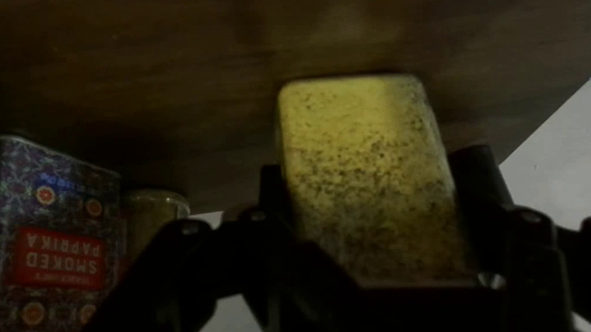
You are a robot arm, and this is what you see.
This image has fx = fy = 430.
Input: Who's closer to the camera, the small jar located at [153, 213] or the smoked paprika tin located at [49, 232]?
Output: The smoked paprika tin
Input: Okay, the spot at [128, 246] versus the spot at [201, 199]: which one's closer to the camera?
Output: The spot at [128, 246]
Input: Depth of the spot at [125, 127] from the viewer?
Output: 17.3cm
Input: From this vantage point, how far off is the spot at [587, 141]?
Output: 44.4cm
Input: Who's farther from the camera here, the spot at [362, 212] or the spot at [156, 166]?
Output: The spot at [156, 166]
Input: Say the depth of the spot at [103, 76].
Output: 14.3cm
Input: how far is it the small jar located at [153, 213] to the spot at [125, 127]
Output: 7.0cm
Input: How much is the distance from the spot at [128, 246] to the smoked paprika tin located at [49, 232]?
Output: 4.9cm
